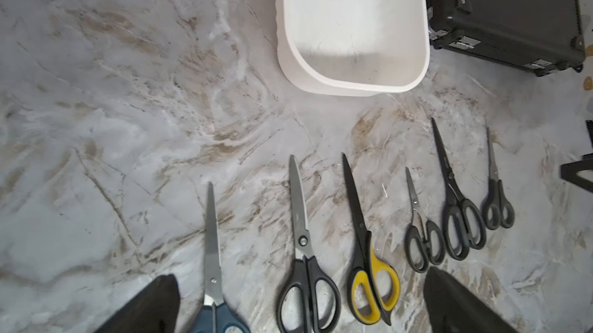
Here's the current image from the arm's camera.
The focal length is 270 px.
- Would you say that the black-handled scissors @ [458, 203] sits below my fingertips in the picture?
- No
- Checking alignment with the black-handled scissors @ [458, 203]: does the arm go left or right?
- Right
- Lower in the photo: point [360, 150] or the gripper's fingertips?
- The gripper's fingertips
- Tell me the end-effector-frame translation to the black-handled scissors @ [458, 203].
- Right by 207 mm, down by 150 mm and forward by 215 mm
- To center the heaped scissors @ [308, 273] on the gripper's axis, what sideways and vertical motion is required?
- Right by 5 mm and down by 148 mm
